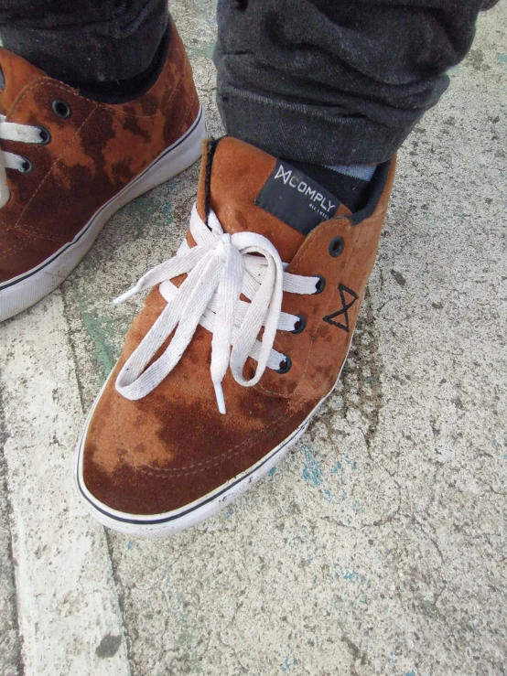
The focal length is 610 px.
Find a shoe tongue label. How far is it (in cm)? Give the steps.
Location: (296, 198)
Edge pixels: (265, 182), (331, 217)
Size in the image = √((331 - 265)² + (217 - 182)²) = 75 px
Actual size ≈ 3.4 cm
Distance from the camera = focal length × actual size / size in the image = 610 × 3.4 / 75 = 27.7 cm
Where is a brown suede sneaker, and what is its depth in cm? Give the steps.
Location: (229, 343)
Edge pixels: (124, 530), (391, 162)
Size in the image = √((391 - 124)² + (530 - 162)²) = 455 px
Actual size ≈ 21.3 cm
Distance from the camera = focal length × actual size / size in the image = 610 × 21.3 / 455 = 28.6 cm
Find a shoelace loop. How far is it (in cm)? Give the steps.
Location: (216, 307)
Edge pixels: (123, 395), (276, 251)
Size in the image = √((276 - 123)² + (395 - 251)²) = 210 px
Actual size ≈ 9.9 cm
Distance from the camera = focal length × actual size / size in the image = 610 × 9.9 / 210 = 28.8 cm
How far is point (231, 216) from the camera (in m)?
0.287
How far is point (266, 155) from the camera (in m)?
0.279
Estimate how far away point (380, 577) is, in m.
0.291
